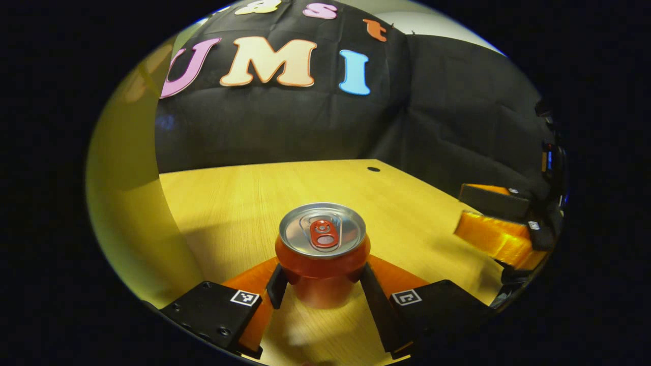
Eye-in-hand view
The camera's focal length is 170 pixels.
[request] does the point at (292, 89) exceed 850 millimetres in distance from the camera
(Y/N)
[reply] N.
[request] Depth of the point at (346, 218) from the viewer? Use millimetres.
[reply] Approximately 103 millimetres.
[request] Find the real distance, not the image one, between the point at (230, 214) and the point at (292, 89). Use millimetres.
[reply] Best guess: 511 millimetres.
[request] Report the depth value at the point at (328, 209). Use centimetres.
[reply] The depth is 10.9 centimetres.
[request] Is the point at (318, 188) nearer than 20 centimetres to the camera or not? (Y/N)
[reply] N.
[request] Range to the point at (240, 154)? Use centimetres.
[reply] It's 53.1 centimetres away.
